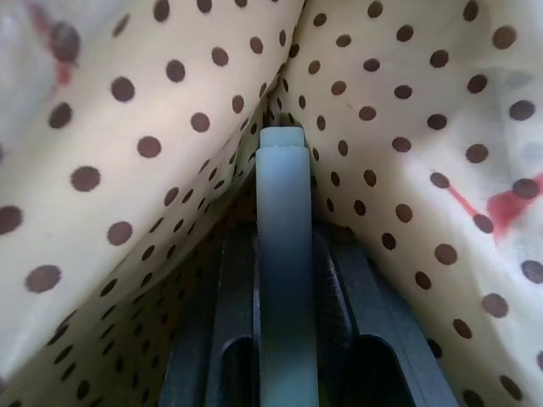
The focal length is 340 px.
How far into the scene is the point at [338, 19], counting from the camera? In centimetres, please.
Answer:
7.7 cm from the camera.
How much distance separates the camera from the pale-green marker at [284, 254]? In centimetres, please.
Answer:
The camera is 8.5 cm from the pale-green marker at [284, 254].
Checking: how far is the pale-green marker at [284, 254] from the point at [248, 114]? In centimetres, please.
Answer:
roughly 3.7 cm
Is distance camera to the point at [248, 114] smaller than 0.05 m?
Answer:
no
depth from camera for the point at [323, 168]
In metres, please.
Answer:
Maybe 0.087 m.
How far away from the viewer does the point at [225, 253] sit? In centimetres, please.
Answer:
That's 7.2 cm.
